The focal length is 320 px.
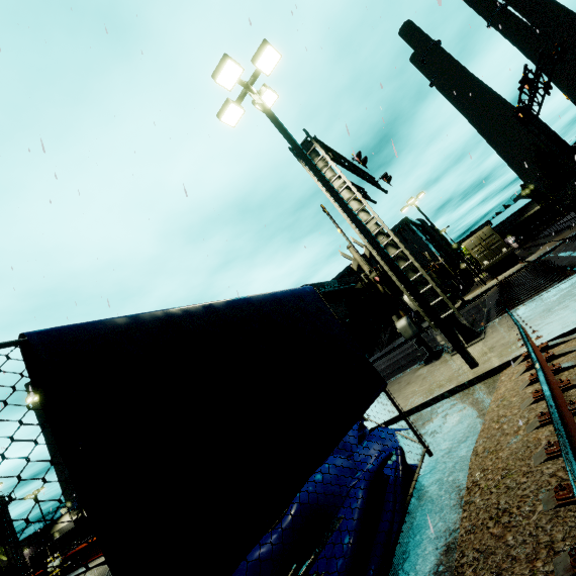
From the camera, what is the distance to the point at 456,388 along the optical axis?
22.6 feet

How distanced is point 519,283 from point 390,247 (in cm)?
1102

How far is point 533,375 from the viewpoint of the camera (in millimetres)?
4874

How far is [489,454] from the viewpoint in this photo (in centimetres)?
389

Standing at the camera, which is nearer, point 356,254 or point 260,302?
point 260,302

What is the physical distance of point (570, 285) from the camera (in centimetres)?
903

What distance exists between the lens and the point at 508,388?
5368 millimetres

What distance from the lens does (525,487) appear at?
9.43 feet

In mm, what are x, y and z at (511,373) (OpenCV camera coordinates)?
(4032, 1558, 5931)

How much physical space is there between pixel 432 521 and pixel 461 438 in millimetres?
1787

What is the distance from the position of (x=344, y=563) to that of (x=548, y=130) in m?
29.2

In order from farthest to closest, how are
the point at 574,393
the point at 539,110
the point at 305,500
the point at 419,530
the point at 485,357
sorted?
the point at 539,110, the point at 485,357, the point at 305,500, the point at 574,393, the point at 419,530

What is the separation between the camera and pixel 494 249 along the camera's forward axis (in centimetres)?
2939

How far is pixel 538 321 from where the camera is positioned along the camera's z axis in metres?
7.63

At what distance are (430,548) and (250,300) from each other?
3101 millimetres

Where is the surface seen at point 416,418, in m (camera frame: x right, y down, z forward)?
(2.77, 2.84, 6.96)

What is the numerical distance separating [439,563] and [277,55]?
37.2 feet

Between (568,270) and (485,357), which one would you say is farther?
(568,270)

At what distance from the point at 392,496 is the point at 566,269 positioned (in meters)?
11.1

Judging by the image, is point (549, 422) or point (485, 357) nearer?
point (549, 422)

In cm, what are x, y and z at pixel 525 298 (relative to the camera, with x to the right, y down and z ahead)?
(862, 42, 1205)

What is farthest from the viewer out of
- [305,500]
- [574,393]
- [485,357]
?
[485,357]

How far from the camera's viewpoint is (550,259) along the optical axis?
19306mm
